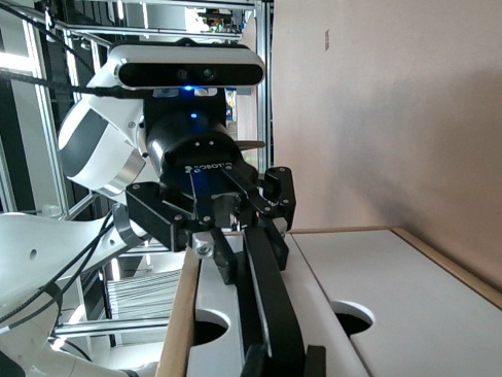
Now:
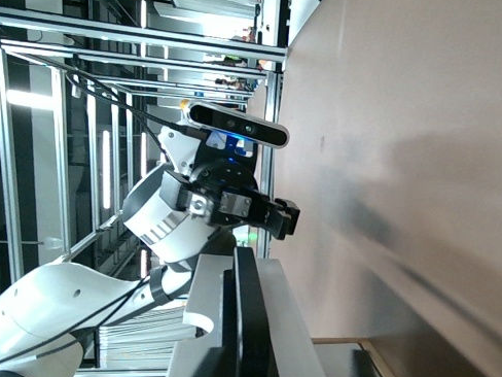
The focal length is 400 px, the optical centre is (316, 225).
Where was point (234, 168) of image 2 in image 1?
moved
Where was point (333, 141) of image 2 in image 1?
[341, 27]
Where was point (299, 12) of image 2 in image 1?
out of view
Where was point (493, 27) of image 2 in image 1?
out of view
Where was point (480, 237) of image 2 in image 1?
out of view
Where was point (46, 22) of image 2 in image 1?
out of view
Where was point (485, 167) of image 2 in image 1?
out of view
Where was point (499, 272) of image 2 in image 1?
out of view
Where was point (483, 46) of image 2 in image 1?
out of view
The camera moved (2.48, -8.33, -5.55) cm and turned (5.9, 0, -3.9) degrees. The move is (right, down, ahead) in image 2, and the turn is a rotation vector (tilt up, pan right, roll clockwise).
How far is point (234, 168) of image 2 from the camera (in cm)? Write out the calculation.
Same point in image 1: it moved, so can't triangulate
Depth by eye ≈ 37.1 cm
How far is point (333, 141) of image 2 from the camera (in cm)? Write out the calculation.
Same point in image 1: (341, 27)
Lens distortion: small
Corrected for the turn = (341, 27) rotated by (-5.9, 0, 3.9) degrees = (351, 78)
Disparity in y = 78 - 141 = -63 px
Pixels from centre = 78 - 225 = -147 px
Depth = (focal length × move down - pixels from centre × move ahead) / disparity = (400 × (-8.33) - (-147) × (-5.55)) / (-63) = (-3332 - 815.85) / (-63) = -4147.85 / (-63) = 65.8 cm
